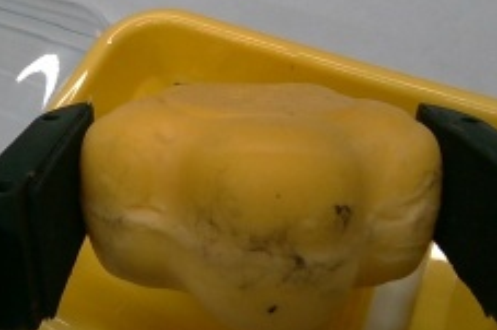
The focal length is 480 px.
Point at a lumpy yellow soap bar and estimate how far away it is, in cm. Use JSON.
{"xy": [261, 184], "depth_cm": 6.6}
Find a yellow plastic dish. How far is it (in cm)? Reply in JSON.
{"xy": [139, 317], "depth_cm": 12.1}
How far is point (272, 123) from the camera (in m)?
0.074
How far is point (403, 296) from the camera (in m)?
0.123
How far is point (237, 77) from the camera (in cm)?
14.0
